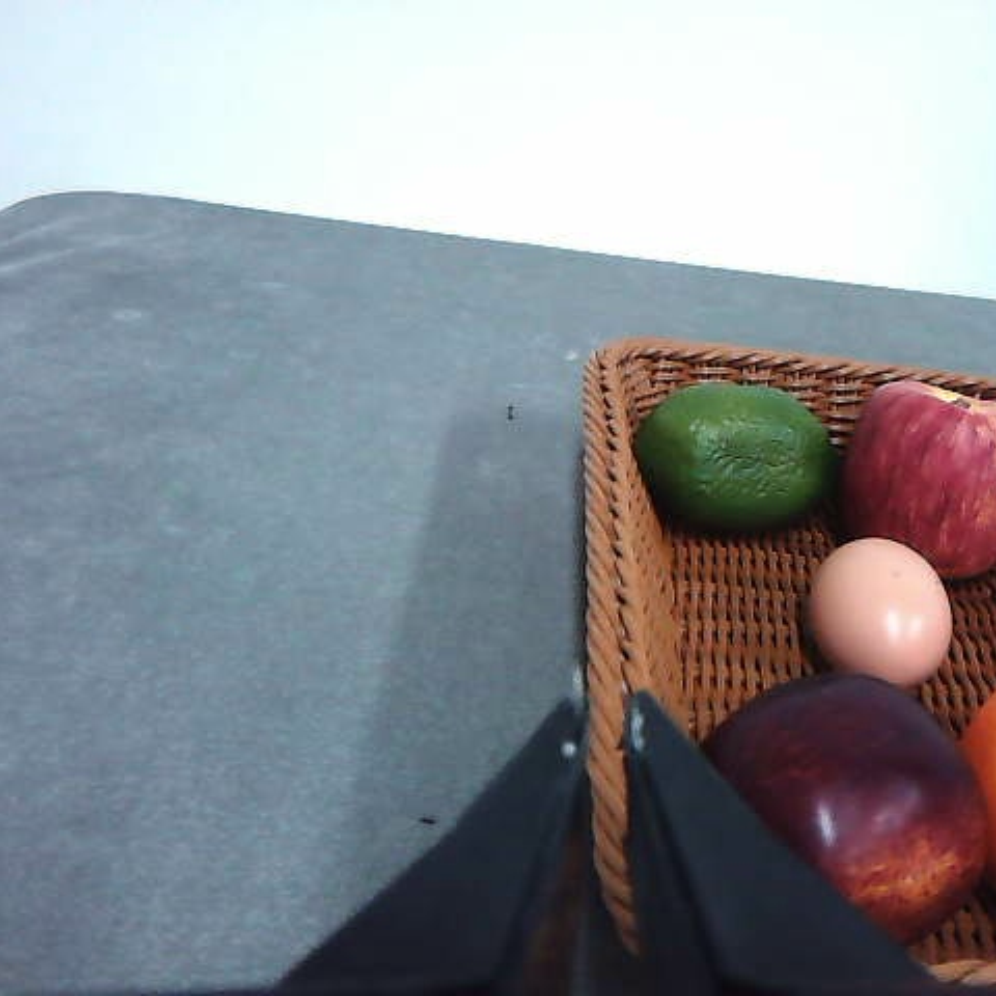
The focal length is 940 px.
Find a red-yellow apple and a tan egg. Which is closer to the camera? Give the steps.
Red-yellow apple: pixel (943, 474), depth ≈ 33.4 cm
Tan egg: pixel (880, 611), depth ≈ 28.7 cm
Comparison: 28.7 < 33.4
Answer: tan egg
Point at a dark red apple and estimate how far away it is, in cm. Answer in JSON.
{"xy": [849, 797], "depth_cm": 19.3}
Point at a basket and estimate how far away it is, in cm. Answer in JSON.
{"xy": [631, 625], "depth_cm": 23.6}
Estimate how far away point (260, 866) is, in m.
0.234
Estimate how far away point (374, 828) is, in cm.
24.9
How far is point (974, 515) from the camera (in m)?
0.336
